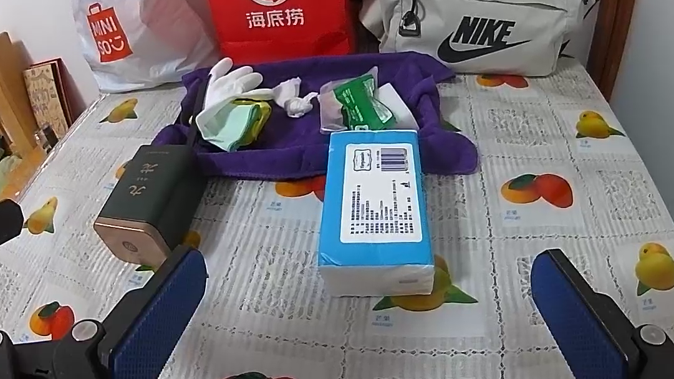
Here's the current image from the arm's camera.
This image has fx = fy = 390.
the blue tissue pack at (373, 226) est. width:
0.09 metres
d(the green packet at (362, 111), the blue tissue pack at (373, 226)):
0.18 metres
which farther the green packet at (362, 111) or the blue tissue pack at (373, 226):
the green packet
